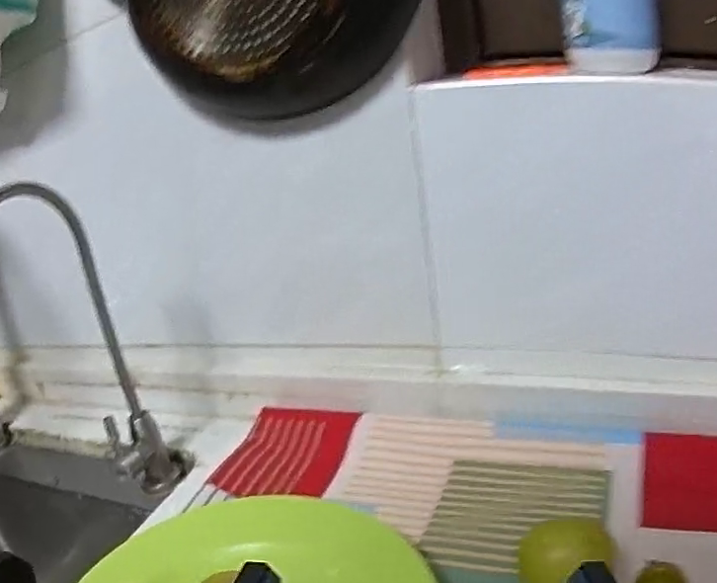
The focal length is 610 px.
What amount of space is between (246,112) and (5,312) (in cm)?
43.0

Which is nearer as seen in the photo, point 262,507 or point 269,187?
point 262,507

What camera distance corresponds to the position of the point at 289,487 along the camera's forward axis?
1.333 feet

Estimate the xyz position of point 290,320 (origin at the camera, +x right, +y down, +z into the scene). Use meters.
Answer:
(-0.054, 0.023, 0.487)

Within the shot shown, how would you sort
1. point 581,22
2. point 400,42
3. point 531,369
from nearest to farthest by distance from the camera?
point 581,22 < point 400,42 < point 531,369

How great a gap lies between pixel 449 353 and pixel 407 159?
0.144 meters

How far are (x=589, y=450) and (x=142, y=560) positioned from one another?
0.299 metres

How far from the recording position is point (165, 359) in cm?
54.9

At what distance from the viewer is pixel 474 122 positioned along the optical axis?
1.233ft

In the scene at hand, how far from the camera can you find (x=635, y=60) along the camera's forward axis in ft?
1.100

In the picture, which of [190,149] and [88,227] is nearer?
[190,149]

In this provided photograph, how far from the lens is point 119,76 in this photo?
46.3 centimetres

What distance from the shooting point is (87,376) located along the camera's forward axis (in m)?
0.591

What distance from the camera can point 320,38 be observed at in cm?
35.4

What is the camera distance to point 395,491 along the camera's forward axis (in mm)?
385

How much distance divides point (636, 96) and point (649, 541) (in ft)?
0.872

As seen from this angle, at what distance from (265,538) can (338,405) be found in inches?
5.90

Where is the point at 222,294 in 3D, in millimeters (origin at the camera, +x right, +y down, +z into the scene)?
(-114, 1, 503)

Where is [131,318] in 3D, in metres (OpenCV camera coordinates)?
(-0.217, 0.019, 0.556)

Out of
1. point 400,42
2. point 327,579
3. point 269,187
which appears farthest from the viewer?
point 269,187

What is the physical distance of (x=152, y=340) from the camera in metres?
0.556

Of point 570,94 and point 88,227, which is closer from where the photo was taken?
point 570,94

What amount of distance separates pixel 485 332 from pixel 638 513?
0.166 metres
